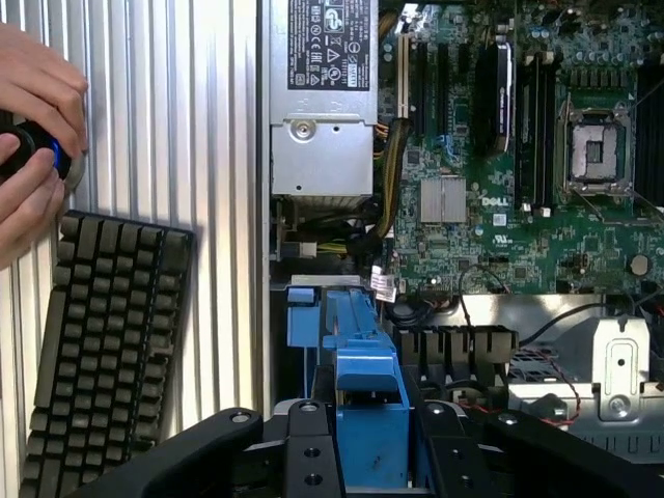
Point to the keyboard. column 103, row 342
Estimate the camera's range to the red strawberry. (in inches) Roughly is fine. I can't answer that: there isn't a red strawberry in the photo.
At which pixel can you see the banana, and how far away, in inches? I don't see any banana in this image.
how far away is the spot at column 296, row 56 from the camera in this shot
(in inches) Roughly is fine. The distance between the lens and the spot at column 296, row 56 is 10 inches.
If I drew a straight line from the spot at column 440, row 78 to the spot at column 50, row 405, how long would it be in inches? Roughly is fine. From the spot at column 440, row 78 to the spot at column 50, row 405 it is 20 inches.
